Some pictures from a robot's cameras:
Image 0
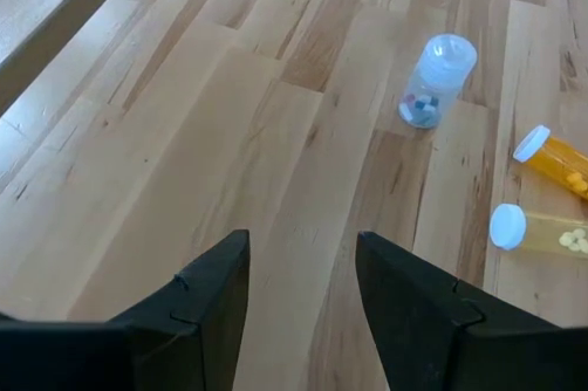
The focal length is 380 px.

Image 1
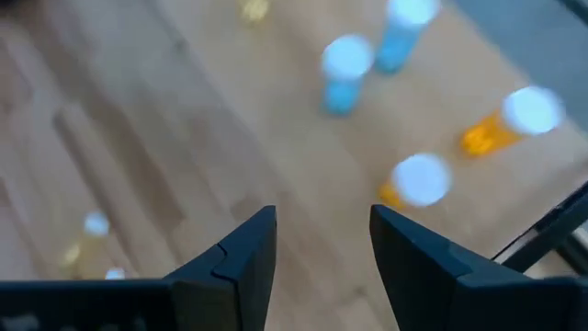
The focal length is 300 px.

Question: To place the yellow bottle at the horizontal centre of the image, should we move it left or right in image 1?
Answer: left

